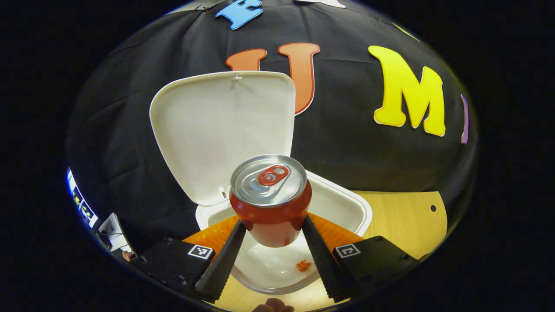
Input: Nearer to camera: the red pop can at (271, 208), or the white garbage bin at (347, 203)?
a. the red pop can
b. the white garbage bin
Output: a
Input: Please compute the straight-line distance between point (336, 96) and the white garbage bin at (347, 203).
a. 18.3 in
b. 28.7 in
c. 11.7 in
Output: c
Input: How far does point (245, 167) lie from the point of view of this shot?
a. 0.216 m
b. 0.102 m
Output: b
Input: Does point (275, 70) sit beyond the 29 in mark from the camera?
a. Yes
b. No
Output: b
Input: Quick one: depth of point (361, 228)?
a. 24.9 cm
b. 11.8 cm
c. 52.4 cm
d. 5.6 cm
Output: b
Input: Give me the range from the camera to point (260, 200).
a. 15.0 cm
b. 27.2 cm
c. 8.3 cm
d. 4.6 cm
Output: c
